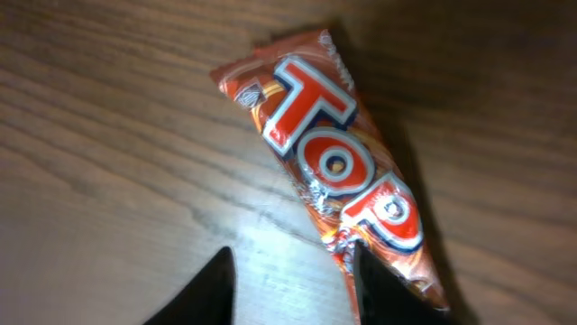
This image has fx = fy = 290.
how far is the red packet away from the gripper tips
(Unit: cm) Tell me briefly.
That's about 6.5 cm.
